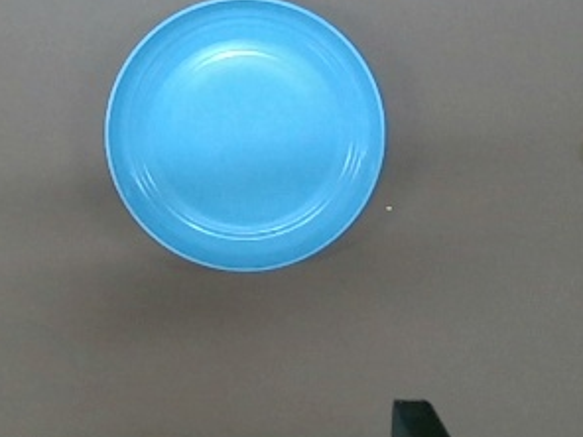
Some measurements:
What depth does the camera see the point at (312,2) at (cm)? Number only.
Answer:
54.2
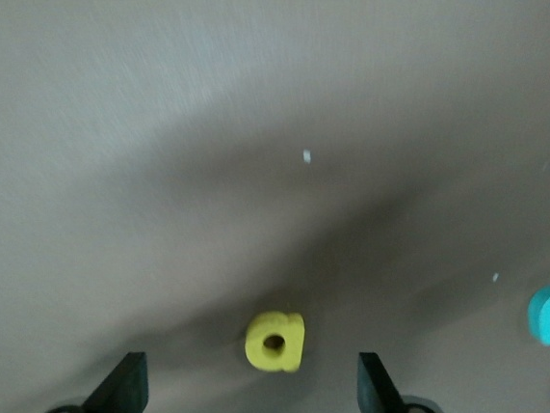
What depth does the camera see the point at (316,202) at (cm)? Number only.
Answer:
15.7
